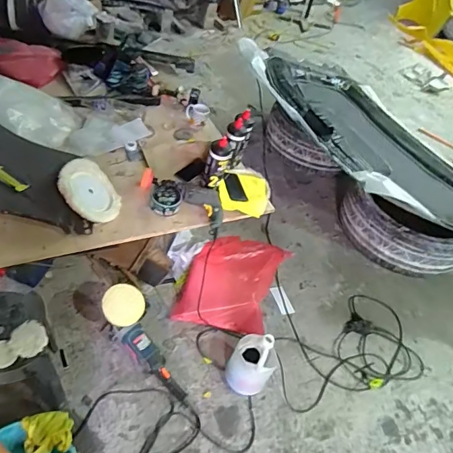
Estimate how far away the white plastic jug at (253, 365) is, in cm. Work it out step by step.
Edges: (251, 334), (251, 397)
Actual span: about 21.9 cm
Apparent span = 397 - 334 = 63 px
Focal length: about 420 px
Distance from the camera = focal length * actual span / apparent span = 420 * 21.9 / 63 = 146.0 cm
